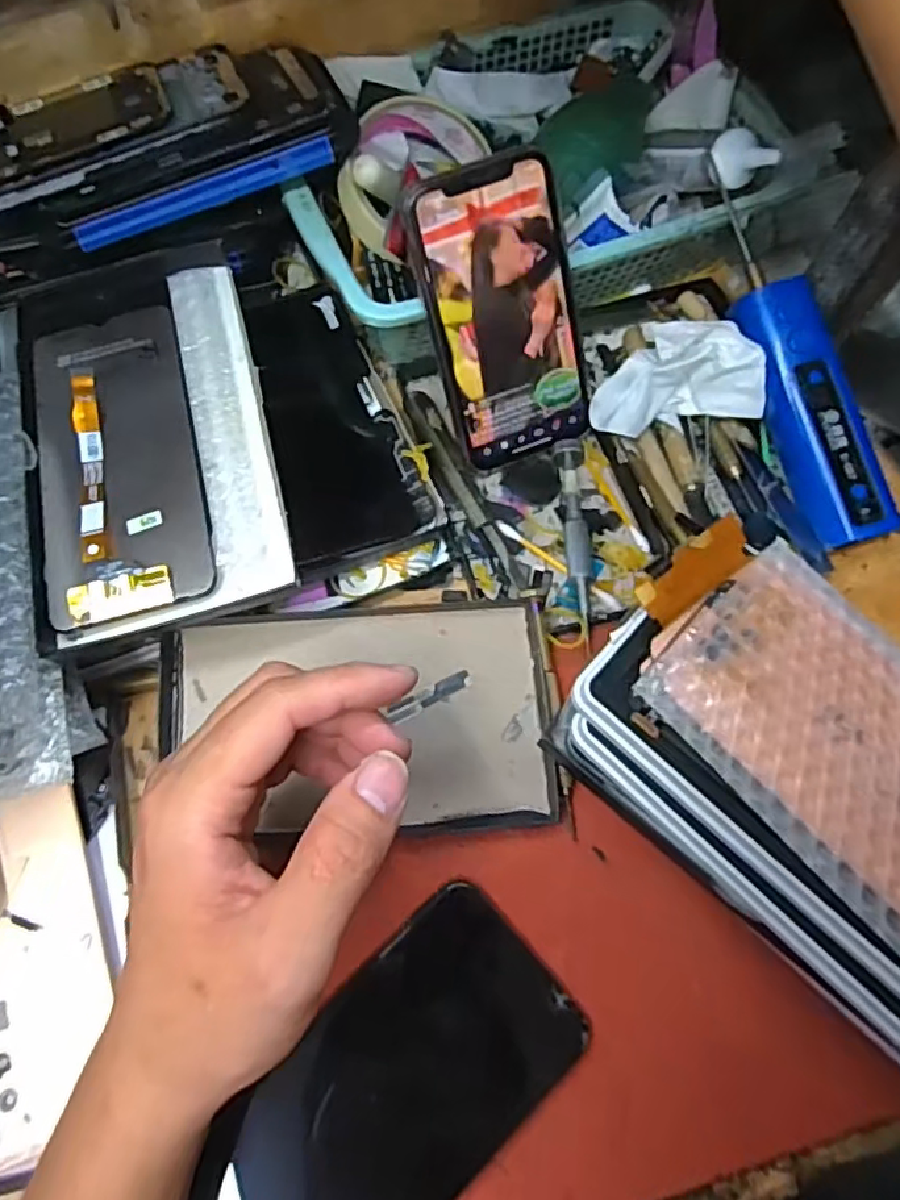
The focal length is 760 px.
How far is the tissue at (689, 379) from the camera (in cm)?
39.3
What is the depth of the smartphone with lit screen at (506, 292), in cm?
37.4
